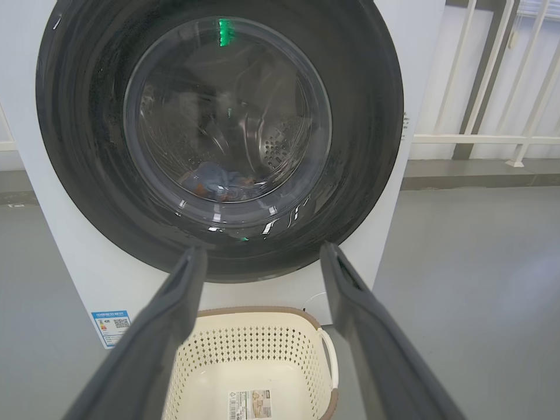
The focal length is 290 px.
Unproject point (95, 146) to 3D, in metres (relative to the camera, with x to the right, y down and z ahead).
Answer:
(-0.238, -0.081, 0.353)

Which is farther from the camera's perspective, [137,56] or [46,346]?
[46,346]

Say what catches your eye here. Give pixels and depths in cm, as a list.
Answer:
- white washing machine (74,250): 43.7 cm
- cream basket (249,345): 56.0 cm

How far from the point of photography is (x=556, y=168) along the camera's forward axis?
4.714 feet

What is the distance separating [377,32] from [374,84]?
0.188 ft

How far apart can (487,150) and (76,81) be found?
6.094ft

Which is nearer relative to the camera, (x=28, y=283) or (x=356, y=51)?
(x=356, y=51)

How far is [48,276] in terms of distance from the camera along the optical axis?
0.749 m

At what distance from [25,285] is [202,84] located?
2.506 ft

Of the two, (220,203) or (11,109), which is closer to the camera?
(11,109)

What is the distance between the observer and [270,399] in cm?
51.0

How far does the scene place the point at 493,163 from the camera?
1541 mm

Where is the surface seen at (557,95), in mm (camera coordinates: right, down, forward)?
(1373, -566, 1361)

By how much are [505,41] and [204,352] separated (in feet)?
5.499

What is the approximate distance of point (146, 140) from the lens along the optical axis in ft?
1.303

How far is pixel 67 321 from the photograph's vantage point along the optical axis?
634 mm

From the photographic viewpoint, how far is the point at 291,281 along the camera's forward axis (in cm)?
55.2

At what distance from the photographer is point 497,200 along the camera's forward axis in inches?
50.20
